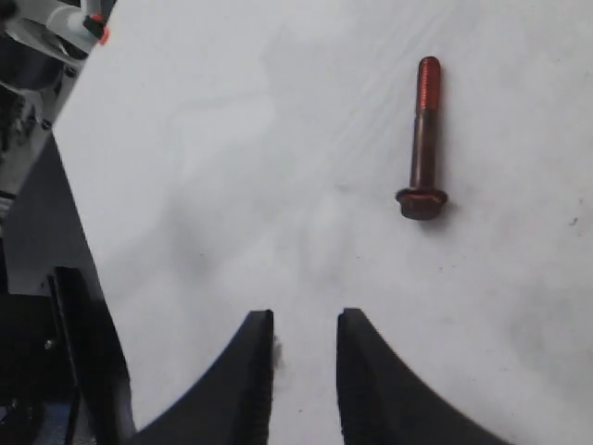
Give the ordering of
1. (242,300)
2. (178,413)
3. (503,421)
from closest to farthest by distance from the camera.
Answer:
(178,413) → (503,421) → (242,300)

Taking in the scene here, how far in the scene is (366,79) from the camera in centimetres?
23.7

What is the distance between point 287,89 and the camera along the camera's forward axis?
0.28 m

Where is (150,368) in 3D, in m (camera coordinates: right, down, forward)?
(-0.100, 0.111, 0.303)

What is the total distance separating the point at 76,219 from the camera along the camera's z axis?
0.44m

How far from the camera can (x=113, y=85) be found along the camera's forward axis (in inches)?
18.14

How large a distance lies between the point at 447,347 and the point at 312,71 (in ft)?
0.55

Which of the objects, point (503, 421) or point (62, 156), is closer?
point (503, 421)

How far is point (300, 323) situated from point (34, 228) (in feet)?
1.36

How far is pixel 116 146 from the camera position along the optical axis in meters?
0.42

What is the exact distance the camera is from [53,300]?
0.38 m

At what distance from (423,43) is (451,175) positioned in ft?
0.23

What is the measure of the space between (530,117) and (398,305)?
0.302 ft

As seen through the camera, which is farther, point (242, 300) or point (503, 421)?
point (242, 300)

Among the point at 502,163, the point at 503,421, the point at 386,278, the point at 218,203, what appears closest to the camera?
the point at 503,421

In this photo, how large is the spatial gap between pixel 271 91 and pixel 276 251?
105mm

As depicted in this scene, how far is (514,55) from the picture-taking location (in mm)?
186

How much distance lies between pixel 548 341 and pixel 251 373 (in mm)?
120

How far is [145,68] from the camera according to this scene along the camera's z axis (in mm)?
421

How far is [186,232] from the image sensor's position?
31.4 cm

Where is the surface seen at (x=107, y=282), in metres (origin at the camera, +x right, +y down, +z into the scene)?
(-0.158, 0.066, 0.371)

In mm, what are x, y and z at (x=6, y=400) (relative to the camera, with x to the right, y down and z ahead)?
(-211, 143, 325)

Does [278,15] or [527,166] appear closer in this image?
[527,166]
